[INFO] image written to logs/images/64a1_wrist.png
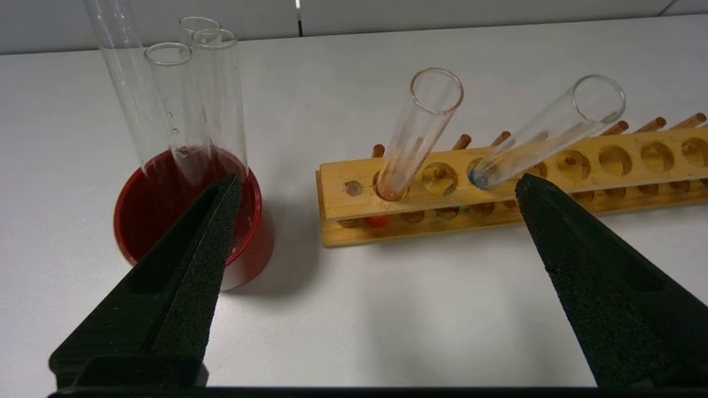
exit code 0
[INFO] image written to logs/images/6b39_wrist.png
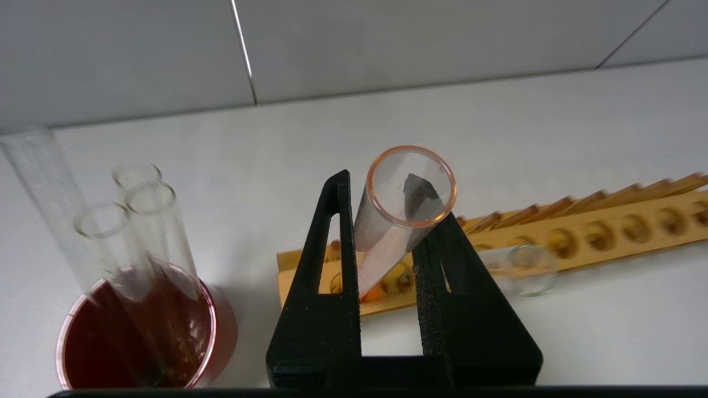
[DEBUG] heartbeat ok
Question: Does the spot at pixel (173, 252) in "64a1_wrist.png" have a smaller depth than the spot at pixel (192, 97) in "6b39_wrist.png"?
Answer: yes

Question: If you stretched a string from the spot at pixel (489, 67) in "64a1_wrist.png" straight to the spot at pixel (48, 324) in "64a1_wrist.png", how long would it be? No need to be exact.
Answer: 449 mm

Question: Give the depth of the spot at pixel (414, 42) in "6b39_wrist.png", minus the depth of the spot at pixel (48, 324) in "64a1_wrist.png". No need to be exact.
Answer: 74 mm

